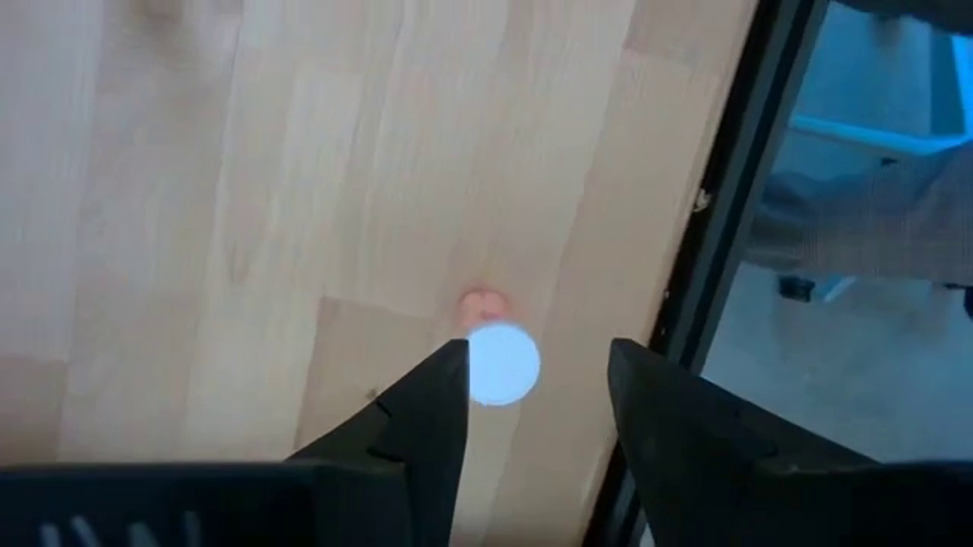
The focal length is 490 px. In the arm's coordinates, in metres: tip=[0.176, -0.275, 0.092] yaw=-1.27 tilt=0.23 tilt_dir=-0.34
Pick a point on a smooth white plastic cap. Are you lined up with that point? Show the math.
Smooth white plastic cap: at (505, 356)
Going straight down, the gripper lands at: (508, 321)
Gap right in the image ~ -0.001 m
Gap up in the image ~ -0.010 m
Image right, in the arm's axes = (cos(yaw), sin(yaw)) = (cos(-1.27), sin(-1.27)) = (0.296, -0.955)
Image up, in the arm's axes = (-sin(yaw), cos(yaw)) = (0.955, 0.296)
Move = gap right * image right + gap up * image up = -0.001 * (0.296, -0.955) + (-0.010) * (0.955, 0.296) = (-0.010, -0.002) m
Target = tip + move = (0.176, -0.275) + (-0.010, -0.002) = (0.166, -0.277) m
Length of the move = sqrt((-0.010)**2 + (-0.002)**2) = 0.010 m
Lined up (within 0.02 m)? 0.010 < 0.02, so yes
